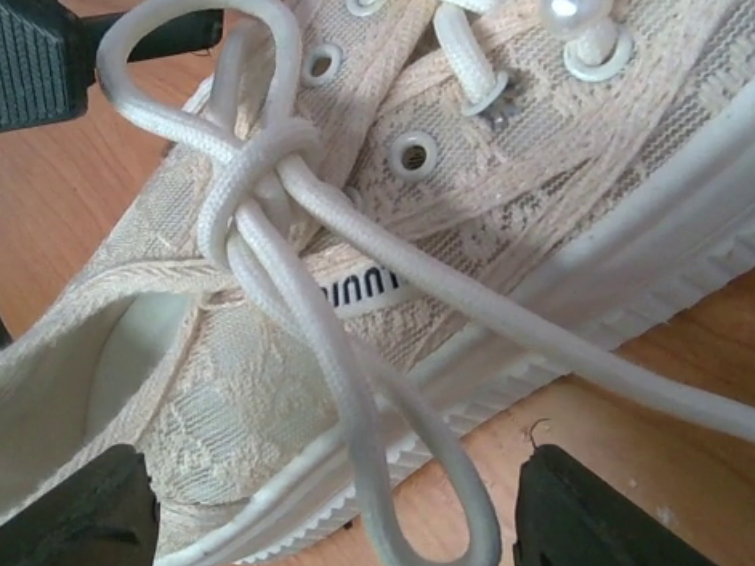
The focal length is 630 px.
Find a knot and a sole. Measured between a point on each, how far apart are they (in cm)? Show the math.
Knot: at (249, 177), depth: about 9.3 cm
Sole: at (750, 183), depth: about 8.6 cm
Gap in the image plane: about 7.0 cm
Depth gap = 9.3 - 8.6 = 0.7 cm
Straight-line distance = sqrt(gap in the image plane^2 + depth gap^2) = sqrt(7.0^2 + 0.7^2) = 7.0 cm
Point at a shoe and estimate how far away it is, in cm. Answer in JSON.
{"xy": [444, 180], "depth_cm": 9.8}
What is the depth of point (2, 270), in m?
0.32
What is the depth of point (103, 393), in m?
0.17
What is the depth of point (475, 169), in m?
0.10
